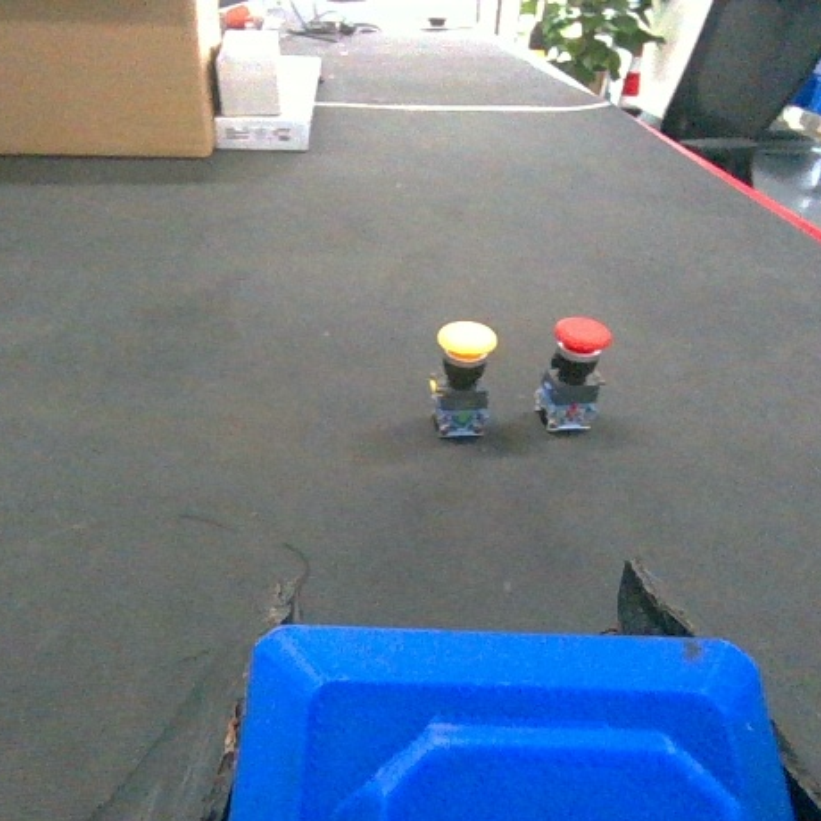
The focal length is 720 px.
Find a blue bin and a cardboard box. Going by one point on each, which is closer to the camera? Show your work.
Blue bin: at (395, 741), depth ~ 6.1 cm
Cardboard box: at (282, 132), depth ~ 108.0 cm
Compare the depths: 6.1 < 108.0
Closer: blue bin
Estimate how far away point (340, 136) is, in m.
1.178
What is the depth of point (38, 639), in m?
0.375
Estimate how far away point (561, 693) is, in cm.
6.4
